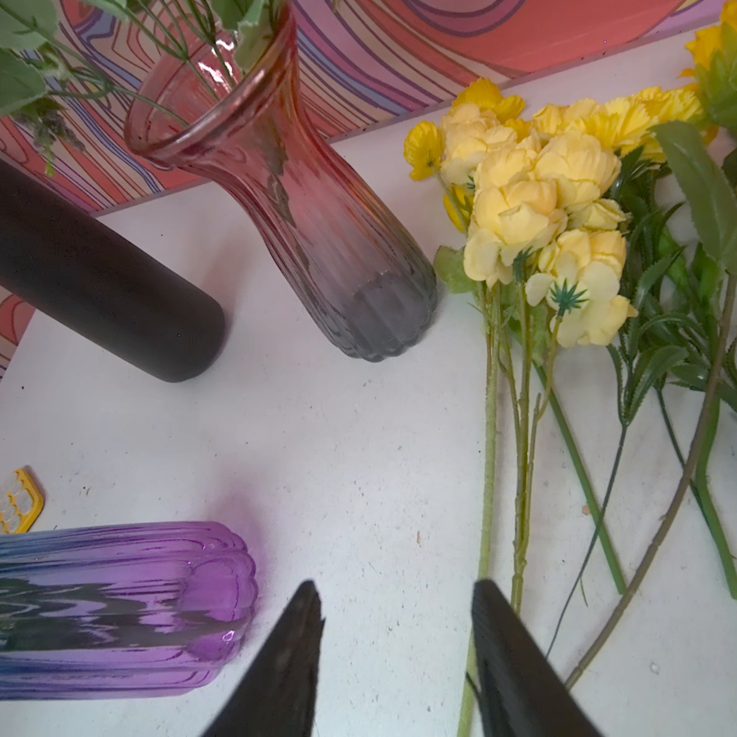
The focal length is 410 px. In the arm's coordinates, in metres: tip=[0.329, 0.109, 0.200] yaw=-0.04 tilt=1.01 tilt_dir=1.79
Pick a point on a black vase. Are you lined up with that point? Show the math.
Black vase: at (15, 231)
Spot straight below the gripper: (511, 607)
Offset right in the picture ≈ -0.308 m
Offset up in the picture ≈ 0.224 m
Picture right, in the arm's axes = (cos(yaw), sin(yaw)) = (cos(-0.04), sin(-0.04)) = (0.999, -0.040)
Picture up, in the arm's axes = (-sin(yaw), cos(yaw)) = (0.040, 0.999)
Move = offset right × picture right + offset up × picture up = -0.308 × (0.999, -0.040) + 0.224 × (0.040, 0.999) = (-0.299, 0.236) m
New position = tip + move = (0.329, 0.109) + (-0.299, 0.236) = (0.030, 0.345) m
Distance to move = √((-0.299)² + 0.236²) = 0.381 m
Lined up (within 0.02 m)? 0.381 ≥ 0.02, so no
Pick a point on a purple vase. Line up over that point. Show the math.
Purple vase: at (358, 272)
Spot straight below the gripper: (511, 607)
Offset right in the picture ≈ -0.067 m
Offset up in the picture ≈ 0.186 m
Picture right, in the arm's axes = (cos(yaw), sin(yaw)) = (cos(-0.04), sin(-0.04)) = (0.999, -0.040)
Picture up, in the arm's axes = (-sin(yaw), cos(yaw)) = (0.040, 0.999)
Move = offset right × picture right + offset up × picture up = -0.067 × (0.999, -0.040) + 0.186 × (0.040, 0.999) = (-0.059, 0.188) m
New position = tip + move = (0.329, 0.109) + (-0.059, 0.188) = (0.270, 0.297) m
Distance to move = √((-0.059)² + 0.188²) = 0.197 m
Lined up before moving (within 0.02 m)? 0.197 ≥ 0.02, so no
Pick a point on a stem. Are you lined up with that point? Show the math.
Stem: at (731, 285)
Spot straight below the gripper: (511, 607)
Offset right in the picture ≈ 0.143 m
Offset up in the picture ≈ 0.146 m
Picture right, in the arm's axes = (cos(yaw), sin(yaw)) = (cos(-0.04), sin(-0.04)) = (0.999, -0.040)
Picture up, in the arm's axes = (-sin(yaw), cos(yaw)) = (0.040, 0.999)
Move = offset right × picture right + offset up × picture up = 0.143 × (0.999, -0.040) + 0.146 × (0.040, 0.999) = (0.149, 0.140) m
New position = tip + move = (0.329, 0.109) + (0.149, 0.140) = (0.478, 0.249) m
Distance to move = √(0.149² + 0.140²) = 0.204 m
Lined up (within 0.02 m)? 0.204 ≥ 0.02, so no
